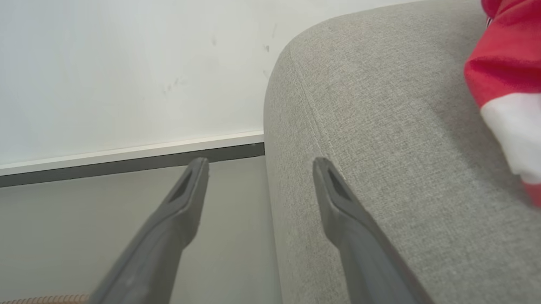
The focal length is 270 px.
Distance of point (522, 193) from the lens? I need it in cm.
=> 9.2 centimeters
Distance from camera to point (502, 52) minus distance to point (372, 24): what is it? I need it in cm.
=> -13.4 centimeters
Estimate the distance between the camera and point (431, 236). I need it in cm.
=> 9.8 centimeters
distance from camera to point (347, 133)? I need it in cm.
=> 15.5 centimeters
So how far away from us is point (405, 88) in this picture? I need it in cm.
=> 15.6 centimeters
